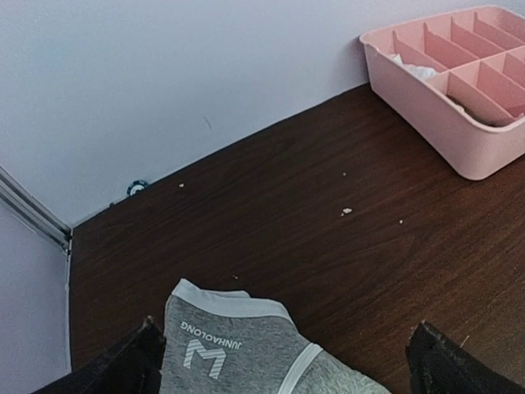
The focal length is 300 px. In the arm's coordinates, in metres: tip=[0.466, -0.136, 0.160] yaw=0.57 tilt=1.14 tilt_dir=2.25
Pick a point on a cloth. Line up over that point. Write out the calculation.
Cloth: pixel (236, 342)
Where the gripper would land: (325, 373)
Error right in the picture: about -0.076 m
Error up in the picture: about 0.030 m
Picture right, in the arm's axes = (cos(yaw), sin(yaw)) = (cos(0.57), sin(0.57)) = (0.842, 0.540)
Picture up, in the arm's axes = (-sin(yaw), cos(yaw)) = (-0.540, 0.842)
Move = error right * picture right + error up * picture up = -0.076 * (0.842, 0.540) + 0.030 * (-0.540, 0.842) = (-0.080, -0.016) m
Goal = tip + move = (0.466, -0.136) + (-0.080, -0.016) = (0.386, -0.152) m
Distance to move = sqrt((-0.080)^2 + (-0.016)^2) = 0.082 m
Lined up before moving (within 0.02 m)? 0.082 >= 0.02, so no
